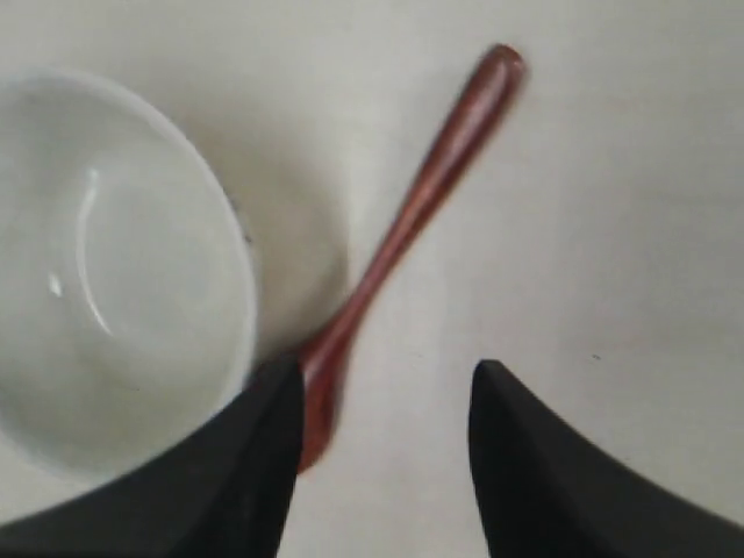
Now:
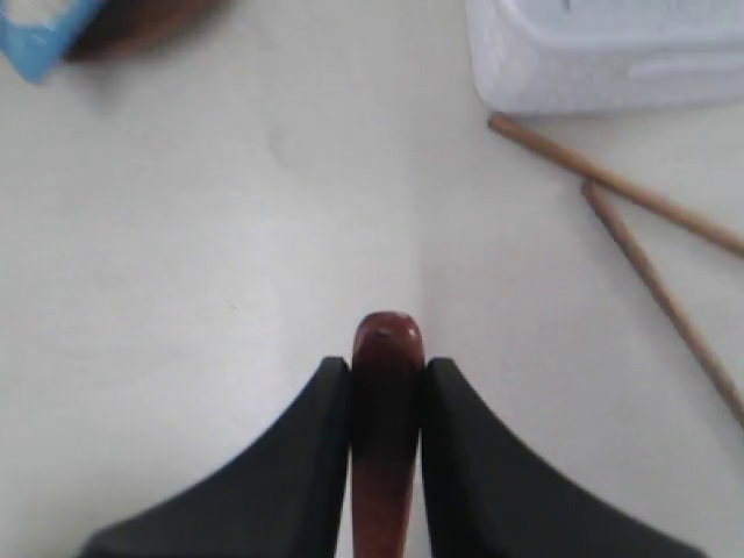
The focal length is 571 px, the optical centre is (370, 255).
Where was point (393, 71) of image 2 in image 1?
out of view
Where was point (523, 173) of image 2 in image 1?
out of view
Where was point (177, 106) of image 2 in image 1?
out of view
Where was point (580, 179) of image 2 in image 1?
out of view
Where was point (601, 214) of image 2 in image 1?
out of view
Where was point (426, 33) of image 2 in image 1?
out of view
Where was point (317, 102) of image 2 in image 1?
out of view
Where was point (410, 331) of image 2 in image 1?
moved
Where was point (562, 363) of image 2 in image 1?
out of view
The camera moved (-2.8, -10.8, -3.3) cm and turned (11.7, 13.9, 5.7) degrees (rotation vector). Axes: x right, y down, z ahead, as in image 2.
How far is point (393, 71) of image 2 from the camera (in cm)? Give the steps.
Same point in image 1: out of view, so can't triangulate
Depth by eye: about 23.8 cm
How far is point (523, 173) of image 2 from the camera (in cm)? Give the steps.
Same point in image 1: out of view, so can't triangulate
Depth by eye: about 23.6 cm
